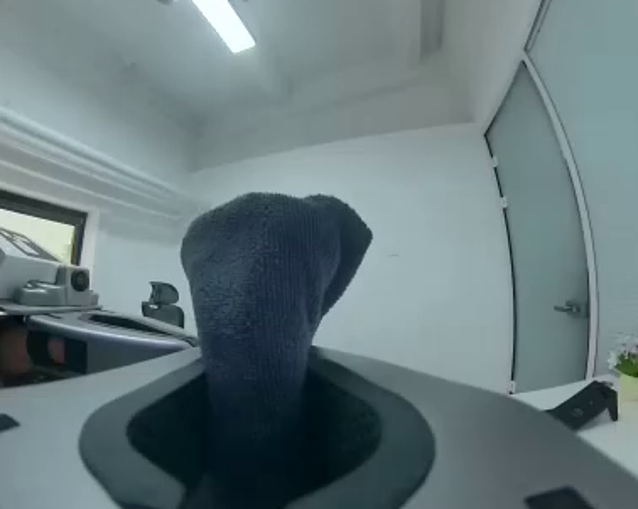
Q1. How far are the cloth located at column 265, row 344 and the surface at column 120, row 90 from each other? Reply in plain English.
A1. Measured point to point, the cloth located at column 265, row 344 and the surface at column 120, row 90 are 111.5 inches apart.

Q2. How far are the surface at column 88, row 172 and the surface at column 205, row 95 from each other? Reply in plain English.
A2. Measured point to point, the surface at column 88, row 172 and the surface at column 205, row 95 are 63.5 inches apart.

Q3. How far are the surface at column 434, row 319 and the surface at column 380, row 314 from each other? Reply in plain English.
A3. Measured point to point, the surface at column 434, row 319 and the surface at column 380, row 314 are 16.0 inches apart.

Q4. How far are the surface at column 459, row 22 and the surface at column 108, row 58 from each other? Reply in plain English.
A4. Measured point to point, the surface at column 459, row 22 and the surface at column 108, row 58 are 123.8 inches apart.

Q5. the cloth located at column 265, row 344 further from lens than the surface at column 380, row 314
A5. No

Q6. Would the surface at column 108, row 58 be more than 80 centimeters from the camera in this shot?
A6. Yes

